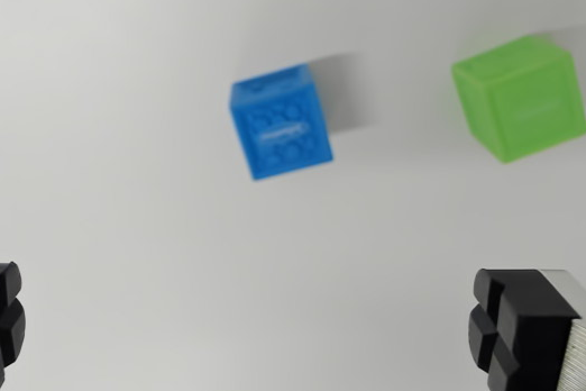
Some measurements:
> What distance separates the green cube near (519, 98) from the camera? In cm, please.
34
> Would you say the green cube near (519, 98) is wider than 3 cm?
Yes.
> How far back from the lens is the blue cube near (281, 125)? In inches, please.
14
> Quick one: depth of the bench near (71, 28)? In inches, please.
15
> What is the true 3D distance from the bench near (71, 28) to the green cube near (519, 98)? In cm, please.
29
